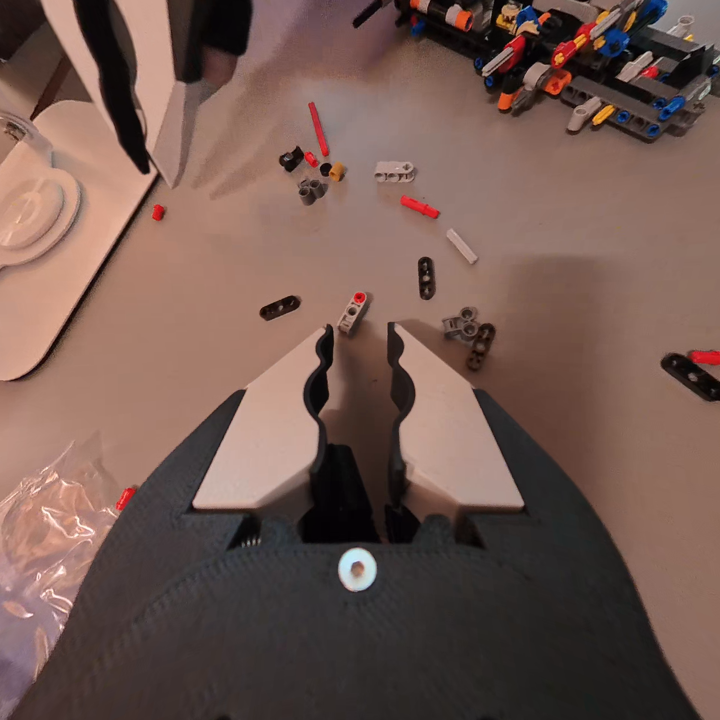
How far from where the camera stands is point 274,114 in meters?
0.218

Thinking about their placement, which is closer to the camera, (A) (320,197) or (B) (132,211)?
(A) (320,197)

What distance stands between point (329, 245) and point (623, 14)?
0.176 meters

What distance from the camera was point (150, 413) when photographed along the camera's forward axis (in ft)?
0.571

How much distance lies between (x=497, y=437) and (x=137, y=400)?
19.5cm

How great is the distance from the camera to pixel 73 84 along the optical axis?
281 mm

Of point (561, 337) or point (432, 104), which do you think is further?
point (432, 104)

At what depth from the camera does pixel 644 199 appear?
151mm

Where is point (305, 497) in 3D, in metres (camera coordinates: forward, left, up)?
(0.071, 0.013, -0.032)

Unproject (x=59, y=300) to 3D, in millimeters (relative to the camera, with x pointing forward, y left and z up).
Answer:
(206, 205, 41)

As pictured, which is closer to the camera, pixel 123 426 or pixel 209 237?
pixel 123 426

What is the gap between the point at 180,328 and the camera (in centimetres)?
18.5

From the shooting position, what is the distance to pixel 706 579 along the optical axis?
11.0cm

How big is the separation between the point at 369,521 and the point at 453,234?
15.0 cm

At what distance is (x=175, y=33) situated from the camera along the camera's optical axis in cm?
12.1

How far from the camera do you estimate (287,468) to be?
0.070m

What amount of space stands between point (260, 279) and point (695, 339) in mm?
216

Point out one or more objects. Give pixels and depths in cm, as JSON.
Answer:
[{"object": "table", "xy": [565, 272], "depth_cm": 14.9}]
